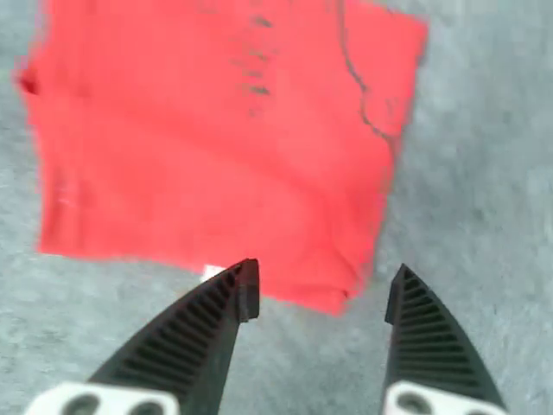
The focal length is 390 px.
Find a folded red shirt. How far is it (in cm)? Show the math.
Pixel: (215, 130)
Edges: (21, 88), (393, 167)
Apparent span = sqrt((393 - 21)**2 + (167 - 88)**2) = 380 px
Real span ~ 19.0 cm
Distance from the camera = focal length * real span / apparent span = 390 * 19.0 / 380 = 19.5 cm
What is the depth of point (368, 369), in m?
0.25
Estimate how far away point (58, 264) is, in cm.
21.0
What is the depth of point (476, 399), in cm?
7.4
